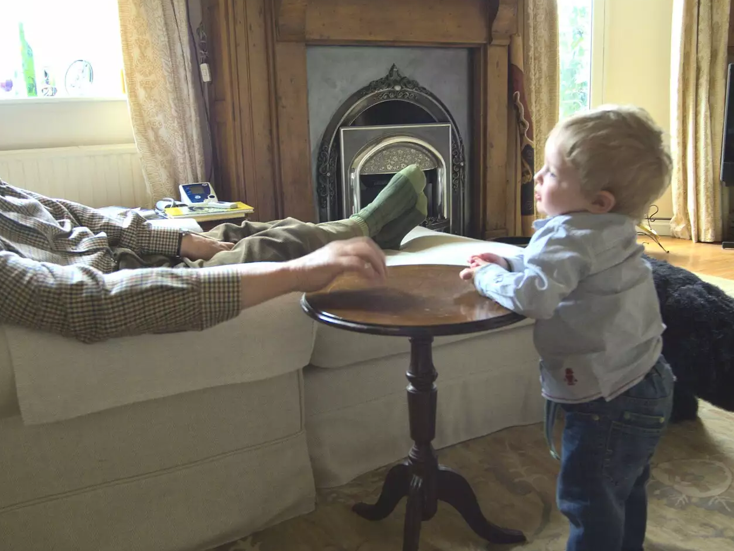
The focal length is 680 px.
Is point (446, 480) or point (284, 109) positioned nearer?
point (446, 480)

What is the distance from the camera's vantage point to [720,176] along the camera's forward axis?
4.19 m

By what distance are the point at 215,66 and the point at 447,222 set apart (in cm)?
133

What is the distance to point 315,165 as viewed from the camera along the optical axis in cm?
294

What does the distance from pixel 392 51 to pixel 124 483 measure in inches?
91.6

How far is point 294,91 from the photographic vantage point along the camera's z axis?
2.75 m

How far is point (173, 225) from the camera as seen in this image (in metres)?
1.98

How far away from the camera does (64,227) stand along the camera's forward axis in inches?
65.6

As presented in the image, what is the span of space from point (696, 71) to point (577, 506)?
12.3ft

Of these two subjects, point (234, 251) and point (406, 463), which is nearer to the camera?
point (406, 463)

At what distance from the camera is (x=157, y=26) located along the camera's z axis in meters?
2.70

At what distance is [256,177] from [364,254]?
1675mm

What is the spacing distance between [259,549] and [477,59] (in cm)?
261

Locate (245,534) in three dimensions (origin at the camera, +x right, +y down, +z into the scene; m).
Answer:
(-0.26, 0.55, 1.45)

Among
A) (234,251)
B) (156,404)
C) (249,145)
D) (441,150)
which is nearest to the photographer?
(156,404)

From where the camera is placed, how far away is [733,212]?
176 inches

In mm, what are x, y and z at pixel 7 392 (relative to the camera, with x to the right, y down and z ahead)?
(-618, 201, 1154)

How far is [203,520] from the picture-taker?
1.40m

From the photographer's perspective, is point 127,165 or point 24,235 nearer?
point 24,235

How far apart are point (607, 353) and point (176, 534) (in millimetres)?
906

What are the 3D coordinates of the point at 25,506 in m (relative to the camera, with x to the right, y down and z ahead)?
(-0.63, 0.42, 1.23)

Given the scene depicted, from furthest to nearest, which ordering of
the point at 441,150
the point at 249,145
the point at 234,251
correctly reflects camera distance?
the point at 441,150
the point at 249,145
the point at 234,251

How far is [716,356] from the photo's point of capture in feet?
5.74
